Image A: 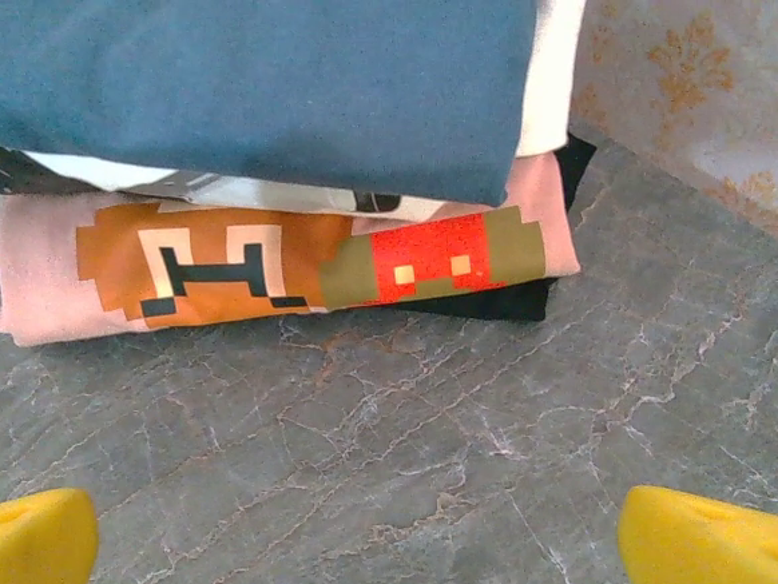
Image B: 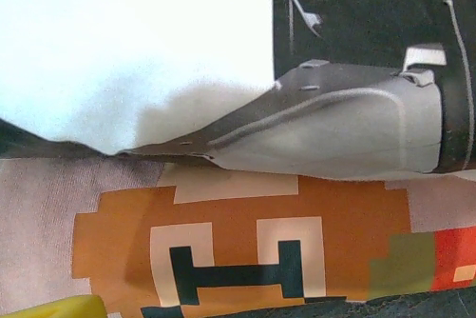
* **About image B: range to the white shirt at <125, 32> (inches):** 4
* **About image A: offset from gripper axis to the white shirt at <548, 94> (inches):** right: 3, up: 2
